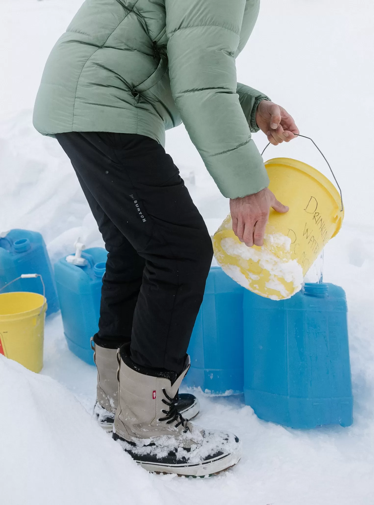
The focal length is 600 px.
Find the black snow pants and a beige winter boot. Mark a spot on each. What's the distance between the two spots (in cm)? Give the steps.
Black snow pants: pixel (142, 245), depth ≈ 133.5 cm
Beige winter boot: pixel (165, 425), depth ≈ 144.2 cm
Difference across the image ≈ 43.3 cm
Depth difference = 144.2 - 133.5 = 10.7 cm
Distance = √(difference across the image² + depth difference²) = √(43.3² + 10.7²) = 44.6 cm
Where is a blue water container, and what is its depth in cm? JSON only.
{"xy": [299, 358], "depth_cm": 159.3}
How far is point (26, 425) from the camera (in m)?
1.075
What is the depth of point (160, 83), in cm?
136.5
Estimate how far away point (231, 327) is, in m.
1.735
